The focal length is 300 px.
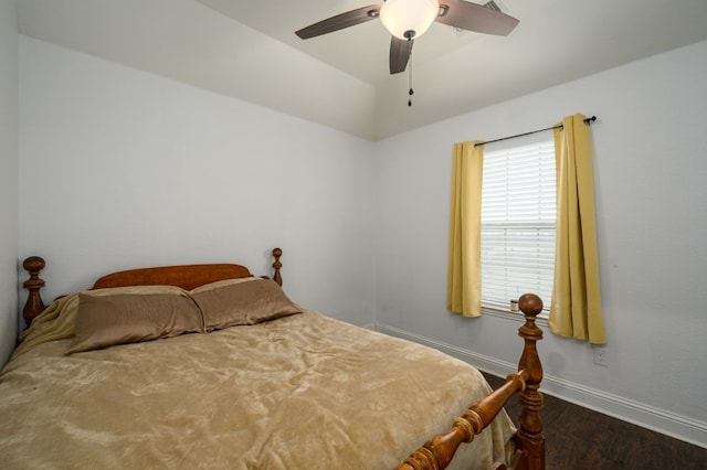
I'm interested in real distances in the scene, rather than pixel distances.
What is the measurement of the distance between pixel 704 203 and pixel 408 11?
216 centimetres

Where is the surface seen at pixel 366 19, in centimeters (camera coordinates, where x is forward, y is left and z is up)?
(147, -6, 107)

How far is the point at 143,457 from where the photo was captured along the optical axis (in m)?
0.77

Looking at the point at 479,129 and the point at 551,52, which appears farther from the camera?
the point at 479,129

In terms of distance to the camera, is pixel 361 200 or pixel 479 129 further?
pixel 361 200

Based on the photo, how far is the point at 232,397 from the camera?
1.08 m

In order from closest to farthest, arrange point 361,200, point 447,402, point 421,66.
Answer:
point 447,402
point 421,66
point 361,200

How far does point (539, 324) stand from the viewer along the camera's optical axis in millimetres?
2461

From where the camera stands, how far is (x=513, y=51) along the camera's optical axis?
2.29 meters

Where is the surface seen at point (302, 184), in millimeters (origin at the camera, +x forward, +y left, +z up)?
(3182, 549, 538)

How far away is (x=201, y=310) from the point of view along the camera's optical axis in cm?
201

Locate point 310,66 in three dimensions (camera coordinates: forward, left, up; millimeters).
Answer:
(2676, 383, 1515)

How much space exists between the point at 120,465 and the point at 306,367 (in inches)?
28.1

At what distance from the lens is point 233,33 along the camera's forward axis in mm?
2205

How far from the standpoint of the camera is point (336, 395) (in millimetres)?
1083

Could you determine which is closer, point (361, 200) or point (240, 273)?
point (240, 273)

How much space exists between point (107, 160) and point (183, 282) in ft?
3.38

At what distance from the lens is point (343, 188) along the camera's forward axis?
3.56 metres

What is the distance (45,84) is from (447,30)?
2.80 metres

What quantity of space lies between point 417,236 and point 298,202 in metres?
1.38

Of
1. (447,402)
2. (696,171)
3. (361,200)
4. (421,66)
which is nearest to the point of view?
(447,402)

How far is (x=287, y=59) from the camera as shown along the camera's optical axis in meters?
2.54

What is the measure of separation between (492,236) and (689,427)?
1723 mm
